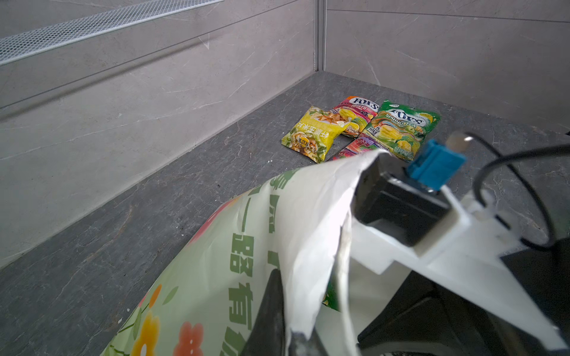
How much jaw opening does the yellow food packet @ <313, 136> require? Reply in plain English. 10.2 centimetres
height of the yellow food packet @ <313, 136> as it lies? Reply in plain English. Its top is 5.0 centimetres up.
